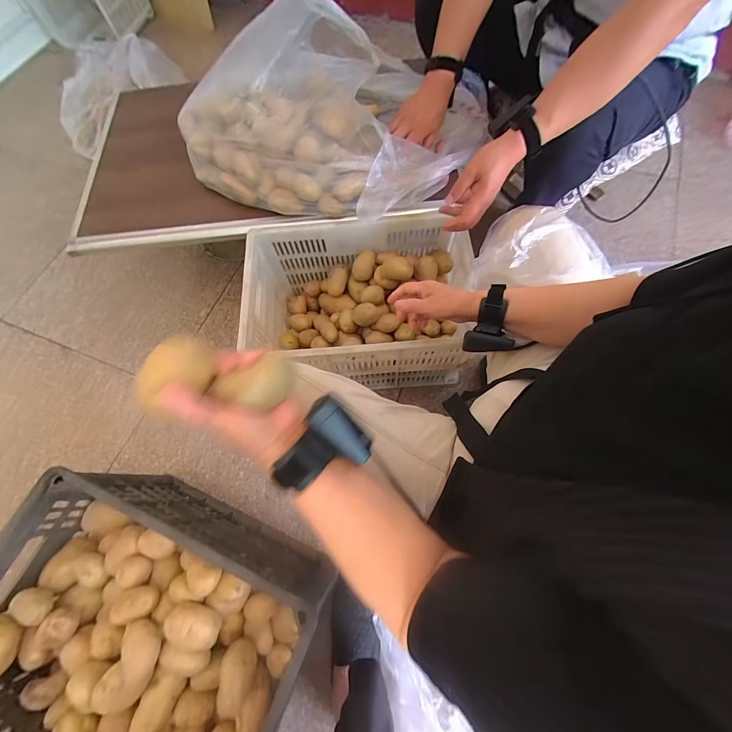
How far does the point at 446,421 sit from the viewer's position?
47.7 cm

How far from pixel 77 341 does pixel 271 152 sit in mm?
813

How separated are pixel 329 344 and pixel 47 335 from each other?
0.901 m

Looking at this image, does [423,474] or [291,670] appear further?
[291,670]

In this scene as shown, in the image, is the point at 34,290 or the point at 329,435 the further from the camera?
the point at 34,290

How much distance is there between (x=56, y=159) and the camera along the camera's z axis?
52.71 inches

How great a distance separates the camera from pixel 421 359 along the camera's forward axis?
2.261 ft

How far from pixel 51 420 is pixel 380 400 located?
97.2 centimetres

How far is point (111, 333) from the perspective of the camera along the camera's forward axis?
96.6 cm

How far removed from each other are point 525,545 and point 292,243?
71.6 cm

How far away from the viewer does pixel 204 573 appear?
469 mm

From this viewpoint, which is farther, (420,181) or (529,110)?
(420,181)

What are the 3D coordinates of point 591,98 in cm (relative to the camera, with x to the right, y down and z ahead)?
(33.0, -38.9, 47.0)

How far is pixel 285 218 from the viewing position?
0.727m

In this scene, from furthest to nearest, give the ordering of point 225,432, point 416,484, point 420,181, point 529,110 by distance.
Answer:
point 420,181
point 529,110
point 416,484
point 225,432

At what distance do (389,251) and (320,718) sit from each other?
0.997 meters

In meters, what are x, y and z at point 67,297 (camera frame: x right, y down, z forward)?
(-0.954, -0.219, 1.030)

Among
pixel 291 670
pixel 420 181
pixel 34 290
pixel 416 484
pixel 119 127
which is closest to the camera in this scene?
pixel 416 484

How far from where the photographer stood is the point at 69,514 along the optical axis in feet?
1.864

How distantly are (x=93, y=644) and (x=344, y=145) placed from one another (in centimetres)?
98.7

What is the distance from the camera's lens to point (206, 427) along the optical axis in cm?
26.5

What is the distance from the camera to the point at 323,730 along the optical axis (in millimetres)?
622

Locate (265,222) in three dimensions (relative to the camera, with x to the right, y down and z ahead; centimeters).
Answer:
(-23.0, -32.7, 73.6)
